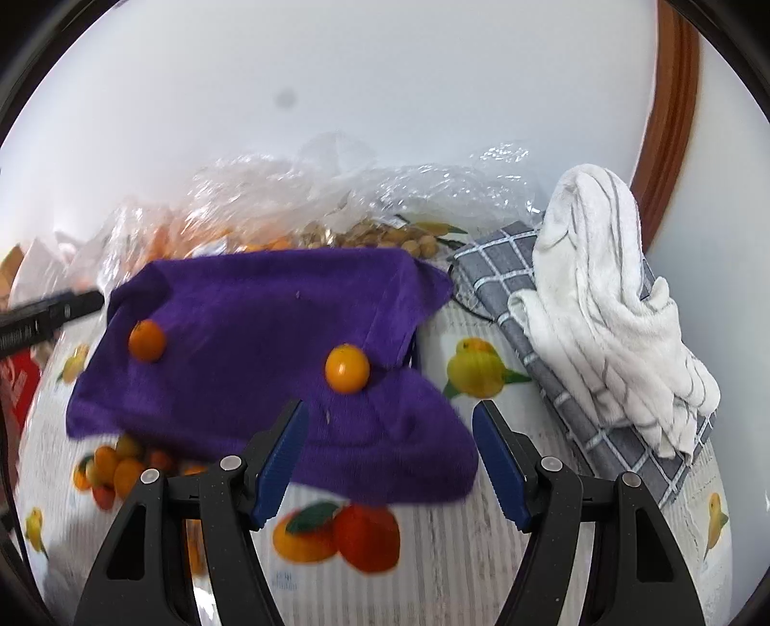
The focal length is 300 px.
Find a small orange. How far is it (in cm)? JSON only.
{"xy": [346, 370], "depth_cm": 20.4}
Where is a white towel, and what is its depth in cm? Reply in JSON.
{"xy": [616, 350], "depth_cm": 17.3}
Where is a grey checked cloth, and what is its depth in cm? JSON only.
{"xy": [495, 266], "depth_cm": 27.4}
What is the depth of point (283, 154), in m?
0.290
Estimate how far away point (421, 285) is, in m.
0.271
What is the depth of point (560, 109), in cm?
26.8
